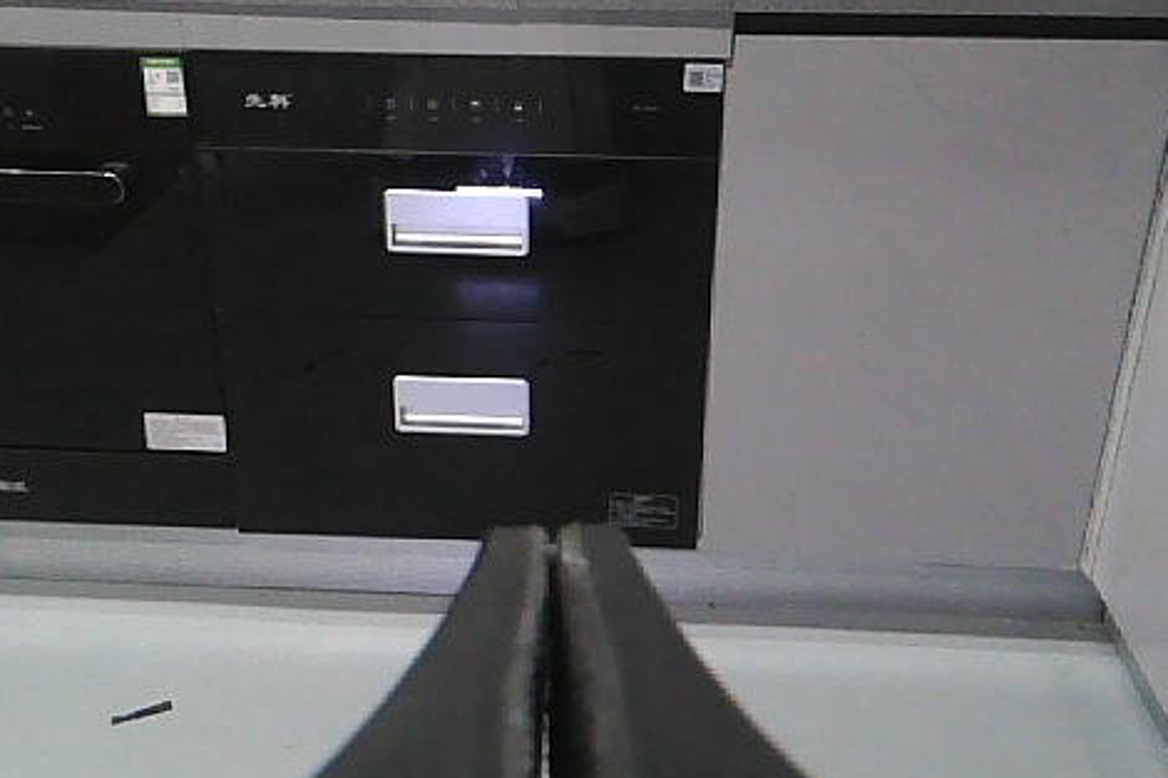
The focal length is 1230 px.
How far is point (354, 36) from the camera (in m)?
1.312
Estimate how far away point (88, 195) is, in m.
1.397
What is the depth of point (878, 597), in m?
1.606
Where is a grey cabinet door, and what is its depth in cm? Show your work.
Position in the image: (933, 274)
Opposite edges: (714, 286), (1128, 310)
Apparent span = √((1128 - 714)² + (310 - 286)²) = 415 px
Physical span ≈ 45.9 cm
Depth = focal length × physical span / apparent span = 1230 × 45.9 / 415 = 136.0 cm
